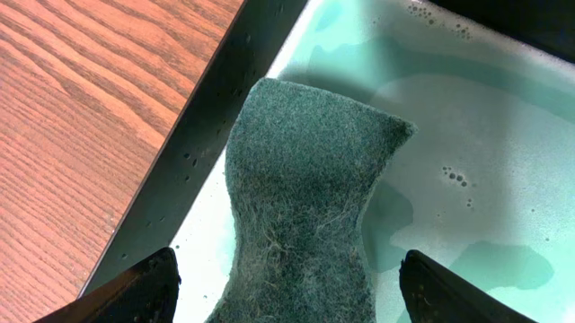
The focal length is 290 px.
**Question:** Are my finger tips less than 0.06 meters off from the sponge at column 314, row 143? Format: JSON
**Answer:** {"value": true}

